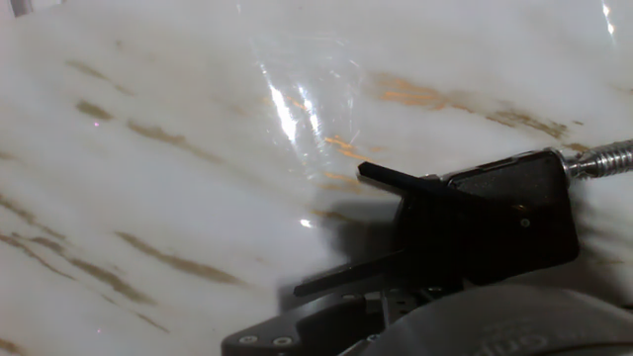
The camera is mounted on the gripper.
Quick one: depth of the spot at (x=138, y=244)?
Answer: 24.1 centimeters.
Please estimate how far the small black block @ (x=521, y=185) lies from the clamp screw @ (x=604, y=157).
Answer: 4.7 centimeters.
Estimate the true distance between the spot at (x=138, y=244) and the spot at (x=107, y=254).
Answer: 1.8 centimeters.
Please report the distance between the lens and the clamp screw @ (x=604, y=157).
Answer: 22.0 centimeters.
Estimate the camera's range to the spot at (x=473, y=207).
Answer: 21.0 centimeters.
Measure the spot at (x=163, y=29) to the spot at (x=473, y=207), straight line.
Answer: 18.2 centimeters.
At what distance from the camera does the spot at (x=35, y=311) appear?
Answer: 24.3 centimeters.
